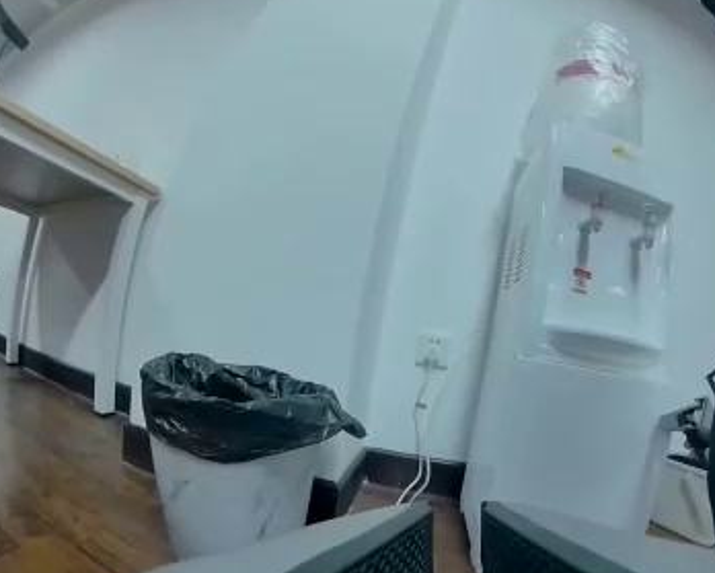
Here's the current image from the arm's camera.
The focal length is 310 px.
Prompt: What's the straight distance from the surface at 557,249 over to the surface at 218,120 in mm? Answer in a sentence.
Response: I get 816 millimeters.

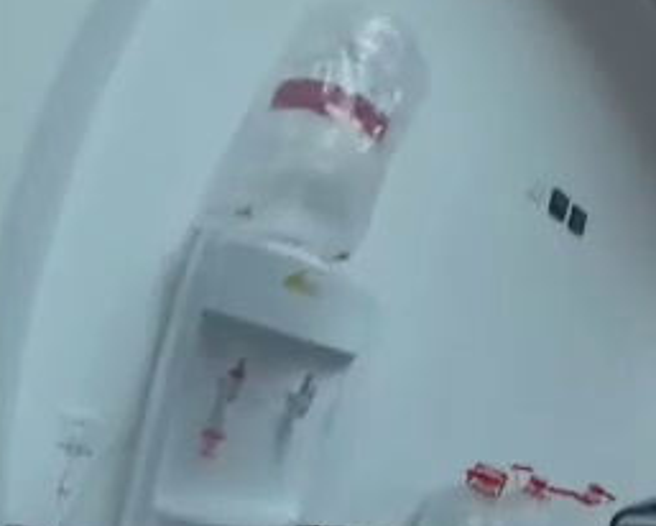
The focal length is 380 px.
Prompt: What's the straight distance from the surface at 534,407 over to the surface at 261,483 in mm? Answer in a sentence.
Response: I get 1069 millimeters.

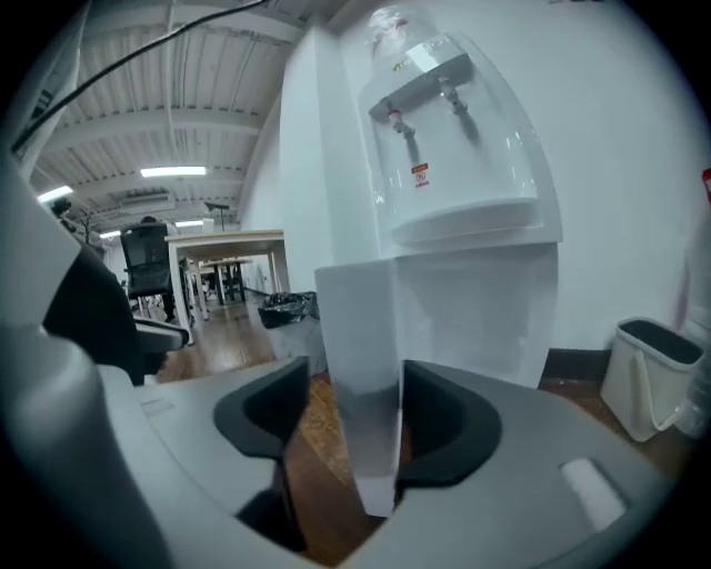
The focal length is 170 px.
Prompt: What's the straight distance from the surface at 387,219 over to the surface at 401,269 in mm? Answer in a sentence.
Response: I get 103 millimeters.

